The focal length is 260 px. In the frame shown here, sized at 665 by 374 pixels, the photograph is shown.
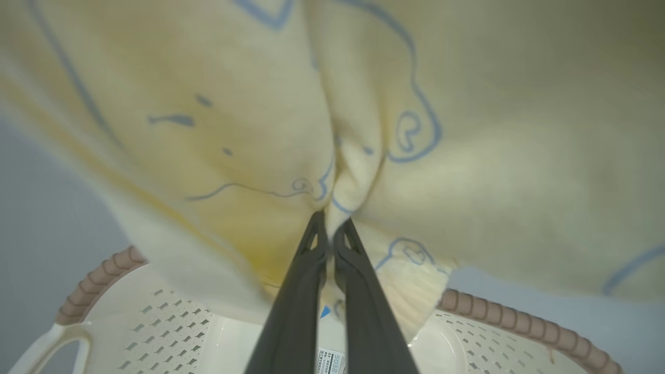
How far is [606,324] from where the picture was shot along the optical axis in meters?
0.252

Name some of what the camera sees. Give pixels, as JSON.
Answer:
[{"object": "clothes", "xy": [207, 129]}]
